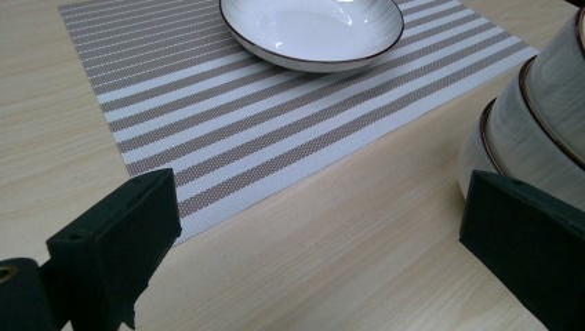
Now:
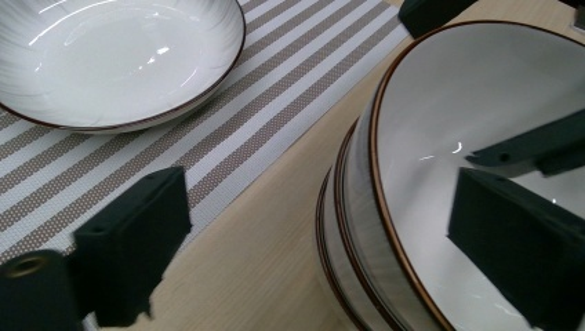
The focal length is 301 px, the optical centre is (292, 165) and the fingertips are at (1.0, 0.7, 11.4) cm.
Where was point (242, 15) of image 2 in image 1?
[400, 15]
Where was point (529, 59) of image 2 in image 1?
out of view
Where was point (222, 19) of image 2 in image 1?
[380, 17]
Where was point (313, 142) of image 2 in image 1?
[444, 115]
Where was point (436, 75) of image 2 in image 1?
out of view
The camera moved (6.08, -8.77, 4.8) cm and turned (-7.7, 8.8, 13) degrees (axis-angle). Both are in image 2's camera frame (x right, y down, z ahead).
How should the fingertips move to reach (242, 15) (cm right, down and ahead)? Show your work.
Same point in image 1: (400, 15)
Lens distortion: small
With the camera's turn undone = (400, 15) rotated by (7.7, -8.8, -13) degrees = (315, -50)
Disparity in x = 315 − 242 = 73 px
Pixels from centre = 315 − 292 = 23 px
Depth = (focal length × move right − pixels from centre × move ahead) / disparity = (301 × 6.08 − 23 × 4.8) / 73 = (1830.08 − 110.4) / 73 = 1719.68 / 73 = 23.6 cm
Right of the camera ≈ -4.0 cm
Down from the camera ≈ -11.9 cm
From the fingertips = (right, down, depth) − fingertips = (-4.0, -11.9, 23.6) − (1.0, 0.7, 11.4) = (-5.0, -12.6, 12.2) cm
Is that point where the fingertips would close? no
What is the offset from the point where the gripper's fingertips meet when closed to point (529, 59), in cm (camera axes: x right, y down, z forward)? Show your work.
Same point in image 1: out of view, so can't triangulate
Estimated depth ≈ 11.2 cm
Right of the camera = (x − centre x) × depth / focal length = (529 − 292) × 11.2 / 301 = 8.8 cm
Down from the camera = (y − centre y) × depth / focal length = (59 − 165) × 11.2 / 301 = -3.9 cm
From the fingertips = (right, down, depth) − fingertips = (8.8, -3.9, 11.2) − (1.0, 0.7, 11.4) = (7.8, -4.6, -0.2) cm
Is that point where the fingertips would close? no
